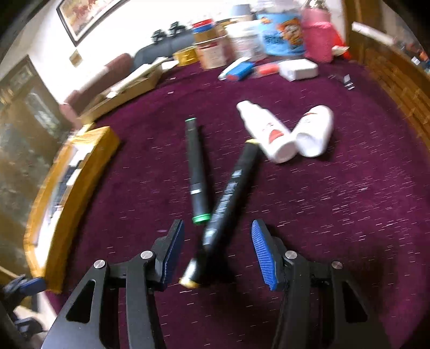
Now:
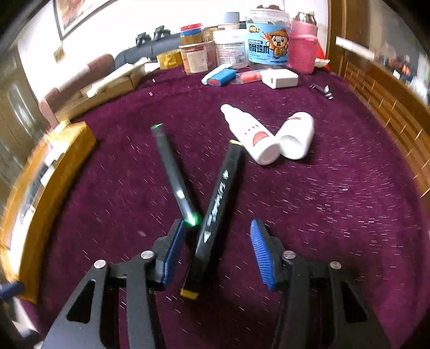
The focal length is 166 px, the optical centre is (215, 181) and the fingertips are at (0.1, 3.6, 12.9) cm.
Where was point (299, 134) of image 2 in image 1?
[315, 130]
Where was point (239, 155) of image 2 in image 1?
[254, 154]
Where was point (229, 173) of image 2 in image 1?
[242, 172]
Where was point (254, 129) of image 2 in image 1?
[269, 127]
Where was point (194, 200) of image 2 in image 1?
[210, 200]
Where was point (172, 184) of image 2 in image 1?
[190, 184]
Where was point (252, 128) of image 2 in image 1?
[268, 125]
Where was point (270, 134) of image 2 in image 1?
[285, 131]
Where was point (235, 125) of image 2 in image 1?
[251, 122]
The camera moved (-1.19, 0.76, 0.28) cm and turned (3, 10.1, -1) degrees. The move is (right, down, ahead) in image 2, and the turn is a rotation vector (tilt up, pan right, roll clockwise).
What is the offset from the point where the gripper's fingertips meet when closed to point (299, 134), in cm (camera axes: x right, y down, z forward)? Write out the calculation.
Match in image 1: (315, 130)
Lens distortion: too large to triangulate
Depth by eye ≈ 13.9 cm
Right of the camera ≈ 8.0 cm
Down from the camera ≈ -4.6 cm
From the fingertips = (right, down, depth) - fingertips = (8.0, -4.6, 13.9) - (0.1, 3.6, 12.9) = (7.9, -8.2, 1.0) cm
If I closed now, would that point be between the fingertips? no
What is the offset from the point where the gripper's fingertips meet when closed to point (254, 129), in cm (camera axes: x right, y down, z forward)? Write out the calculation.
Match in image 1: (269, 127)
Lens distortion: too large to triangulate
Depth by eye ≈ 15.3 cm
Right of the camera ≈ 3.7 cm
Down from the camera ≈ -5.1 cm
From the fingertips = (right, down, depth) - fingertips = (3.7, -5.1, 15.3) - (0.1, 3.6, 12.9) = (3.6, -8.7, 2.4) cm
If I closed now, would that point be between the fingertips? no
